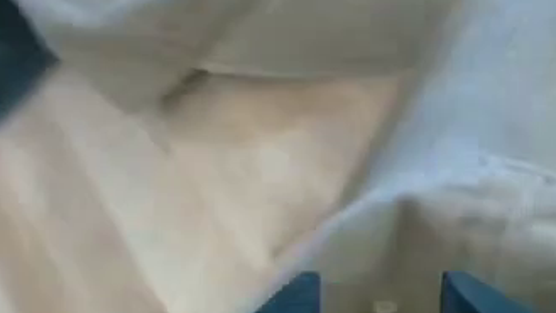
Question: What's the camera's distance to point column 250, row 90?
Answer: about 267 mm

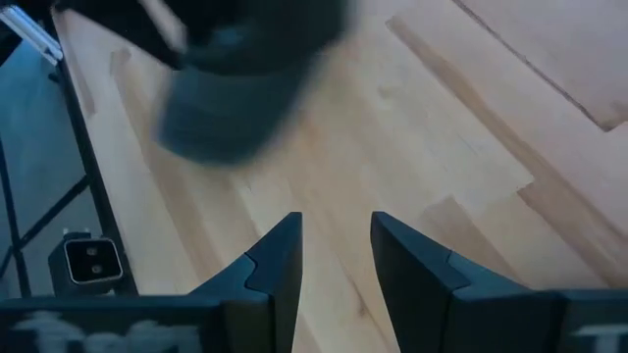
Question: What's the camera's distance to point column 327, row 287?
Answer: about 228 mm

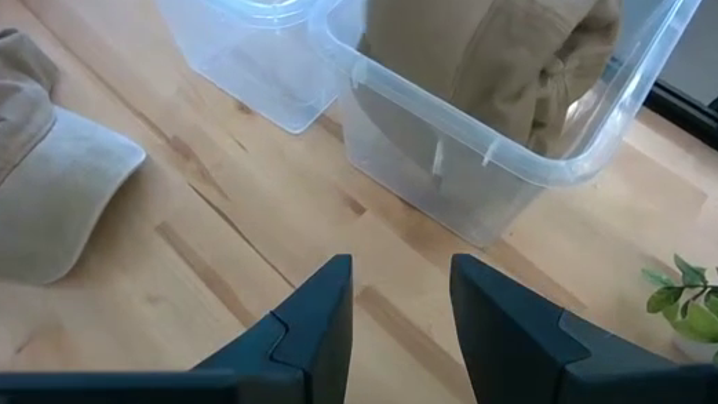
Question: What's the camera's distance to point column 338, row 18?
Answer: about 282 mm

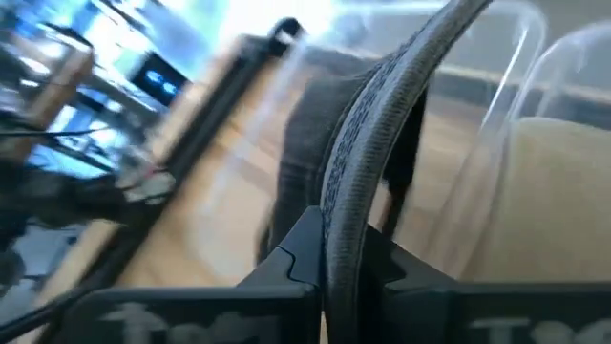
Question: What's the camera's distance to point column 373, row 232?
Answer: about 84 mm

